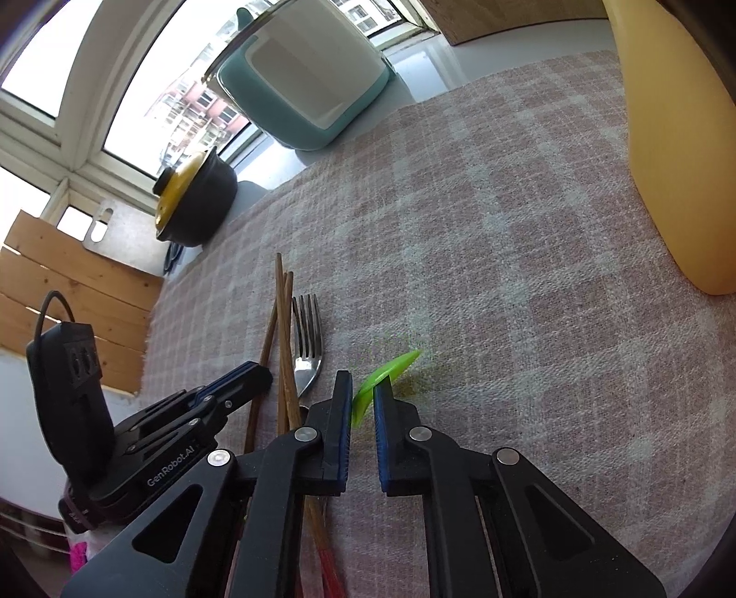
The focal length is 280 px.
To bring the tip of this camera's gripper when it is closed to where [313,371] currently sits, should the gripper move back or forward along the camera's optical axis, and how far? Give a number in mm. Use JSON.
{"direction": "forward", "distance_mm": 33}

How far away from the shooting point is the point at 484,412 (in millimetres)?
103

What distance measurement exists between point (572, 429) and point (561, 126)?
0.538ft

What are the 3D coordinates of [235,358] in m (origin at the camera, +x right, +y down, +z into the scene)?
(-0.108, 0.045, 0.221)

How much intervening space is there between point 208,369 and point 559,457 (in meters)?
0.29

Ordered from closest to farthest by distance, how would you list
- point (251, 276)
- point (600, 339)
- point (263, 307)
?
1. point (600, 339)
2. point (263, 307)
3. point (251, 276)

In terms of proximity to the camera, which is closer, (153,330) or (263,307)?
(263,307)

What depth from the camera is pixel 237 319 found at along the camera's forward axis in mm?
238

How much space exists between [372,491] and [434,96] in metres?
0.29

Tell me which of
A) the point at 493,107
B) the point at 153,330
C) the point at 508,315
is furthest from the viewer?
the point at 153,330

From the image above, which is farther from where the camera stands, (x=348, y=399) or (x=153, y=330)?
(x=153, y=330)

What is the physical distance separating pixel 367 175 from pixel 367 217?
0.136 ft

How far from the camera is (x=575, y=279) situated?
9.5cm

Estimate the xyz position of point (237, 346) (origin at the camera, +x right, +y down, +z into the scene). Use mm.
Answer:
(-108, 35, 225)

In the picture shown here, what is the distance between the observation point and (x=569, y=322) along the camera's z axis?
0.09m

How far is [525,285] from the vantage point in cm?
10.9

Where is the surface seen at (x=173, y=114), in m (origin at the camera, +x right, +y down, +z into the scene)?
(-1.790, -1.812, 1.763)

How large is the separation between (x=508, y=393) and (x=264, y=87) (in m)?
0.25

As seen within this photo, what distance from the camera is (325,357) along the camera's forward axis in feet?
0.54

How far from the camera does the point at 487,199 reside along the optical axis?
0.13m

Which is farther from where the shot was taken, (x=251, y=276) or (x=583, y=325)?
(x=251, y=276)

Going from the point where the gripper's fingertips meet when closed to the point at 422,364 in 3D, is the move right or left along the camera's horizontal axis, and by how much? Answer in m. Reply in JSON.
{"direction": "right", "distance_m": 0.026}

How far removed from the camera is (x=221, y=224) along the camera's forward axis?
14.47 inches

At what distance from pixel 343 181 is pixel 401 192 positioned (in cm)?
6.3

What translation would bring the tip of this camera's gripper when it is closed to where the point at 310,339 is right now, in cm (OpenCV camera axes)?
(-3.3, -1.6, 4.0)

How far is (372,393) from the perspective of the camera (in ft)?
0.38

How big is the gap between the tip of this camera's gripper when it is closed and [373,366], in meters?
0.01
